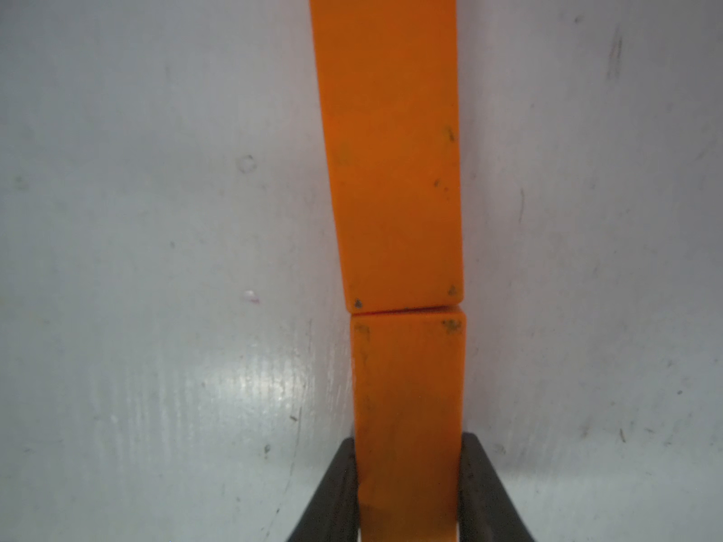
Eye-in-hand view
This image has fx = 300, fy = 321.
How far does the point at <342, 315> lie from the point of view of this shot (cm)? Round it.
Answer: Depth: 8cm.
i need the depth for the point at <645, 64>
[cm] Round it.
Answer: Around 7cm.
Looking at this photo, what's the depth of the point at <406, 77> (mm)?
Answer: Its depth is about 66mm.
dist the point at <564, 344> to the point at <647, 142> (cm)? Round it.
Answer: roughly 5cm
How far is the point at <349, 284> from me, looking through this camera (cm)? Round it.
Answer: Close to 7cm.
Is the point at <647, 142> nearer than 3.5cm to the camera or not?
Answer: no
